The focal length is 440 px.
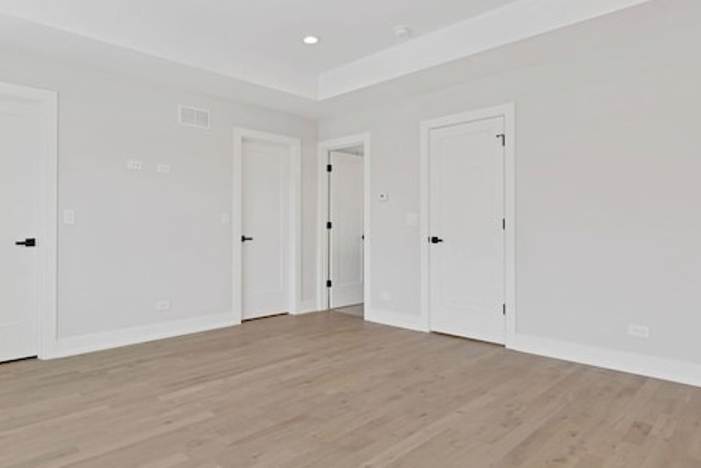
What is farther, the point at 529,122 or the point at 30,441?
the point at 529,122

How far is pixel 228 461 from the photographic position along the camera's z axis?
2168mm

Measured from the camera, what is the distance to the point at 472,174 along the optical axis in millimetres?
4713

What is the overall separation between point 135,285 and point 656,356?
456 centimetres

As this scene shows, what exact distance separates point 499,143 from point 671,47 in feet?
4.69

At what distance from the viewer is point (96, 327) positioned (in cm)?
400

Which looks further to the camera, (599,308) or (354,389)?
(599,308)

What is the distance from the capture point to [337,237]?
250 inches

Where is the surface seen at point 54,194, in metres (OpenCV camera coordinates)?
(-2.62, -0.35, 3.71)

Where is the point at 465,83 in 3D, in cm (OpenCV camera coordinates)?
(115, -154, 467)

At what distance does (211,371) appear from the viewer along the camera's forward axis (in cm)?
350

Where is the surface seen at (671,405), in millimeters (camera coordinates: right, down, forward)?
(2082, 1120, 3108)

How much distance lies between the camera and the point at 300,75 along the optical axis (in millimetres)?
4959

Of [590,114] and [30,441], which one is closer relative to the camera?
[30,441]

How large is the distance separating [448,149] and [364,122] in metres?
1.23

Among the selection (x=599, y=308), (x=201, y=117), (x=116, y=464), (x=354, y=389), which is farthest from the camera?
(x=201, y=117)

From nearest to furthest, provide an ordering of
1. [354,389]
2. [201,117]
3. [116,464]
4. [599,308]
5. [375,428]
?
1. [116,464]
2. [375,428]
3. [354,389]
4. [599,308]
5. [201,117]

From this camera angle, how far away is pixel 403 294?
5284 millimetres

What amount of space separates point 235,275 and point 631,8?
428 centimetres

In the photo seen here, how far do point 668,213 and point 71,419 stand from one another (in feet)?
14.5

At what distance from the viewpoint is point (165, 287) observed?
4510 mm

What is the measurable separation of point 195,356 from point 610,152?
3.94 meters

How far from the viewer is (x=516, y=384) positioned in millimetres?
3415
